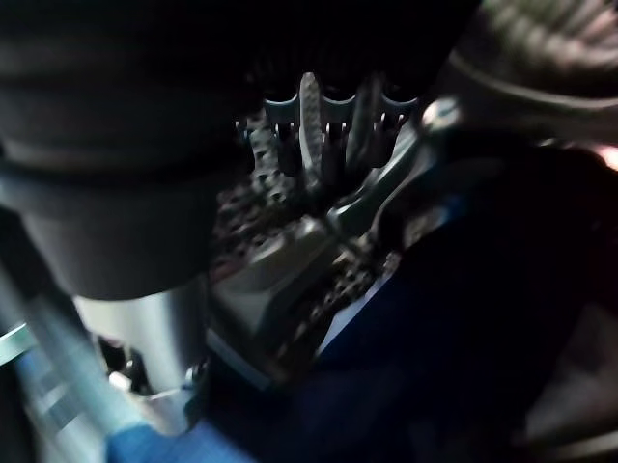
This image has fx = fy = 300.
direct distance the point at (194, 356)–the point at (565, 143) (metres) ... 0.247
range to the point at (530, 16) (metres) ... 0.141
nearer to lens (the point at (201, 323) / the point at (409, 108)) ... point at (201, 323)
the point at (565, 143) distance to camera (metres) ... 0.193
the point at (587, 145) rearward offset from the point at (326, 178) (metres) ... 0.057
